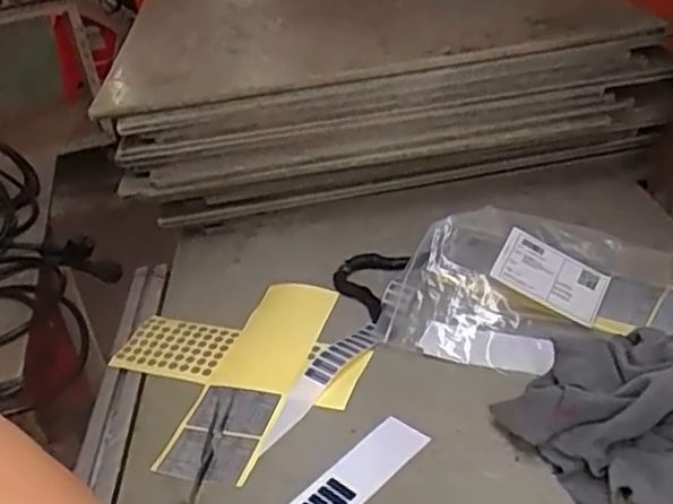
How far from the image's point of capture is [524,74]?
88.0cm

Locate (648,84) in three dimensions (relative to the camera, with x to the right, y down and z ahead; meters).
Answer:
(0.397, -0.214, 0.930)

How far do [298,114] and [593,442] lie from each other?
1.618 feet

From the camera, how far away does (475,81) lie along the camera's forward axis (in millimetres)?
870

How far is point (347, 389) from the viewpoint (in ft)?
2.21

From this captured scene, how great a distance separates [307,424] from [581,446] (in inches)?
9.08

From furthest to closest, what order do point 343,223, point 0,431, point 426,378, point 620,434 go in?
point 343,223
point 426,378
point 620,434
point 0,431

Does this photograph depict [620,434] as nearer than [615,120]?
Yes

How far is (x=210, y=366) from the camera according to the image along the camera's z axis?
733 mm

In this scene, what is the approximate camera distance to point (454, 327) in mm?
703

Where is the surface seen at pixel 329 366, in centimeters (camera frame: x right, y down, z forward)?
(-0.6, 10.8, 68.8)

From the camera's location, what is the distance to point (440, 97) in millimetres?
874

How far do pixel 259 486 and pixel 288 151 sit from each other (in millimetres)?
410

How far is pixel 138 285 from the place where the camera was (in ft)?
2.87

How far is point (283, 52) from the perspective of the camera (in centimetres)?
100.6

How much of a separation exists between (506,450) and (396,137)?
0.42 metres

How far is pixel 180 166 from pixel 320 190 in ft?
0.59

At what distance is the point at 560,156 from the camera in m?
0.97

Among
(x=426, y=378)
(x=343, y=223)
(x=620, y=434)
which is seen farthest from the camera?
(x=343, y=223)

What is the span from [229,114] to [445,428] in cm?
44.7

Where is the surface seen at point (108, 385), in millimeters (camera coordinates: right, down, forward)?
(-230, 135, 731)

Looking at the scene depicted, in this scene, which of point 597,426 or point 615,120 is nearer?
point 597,426
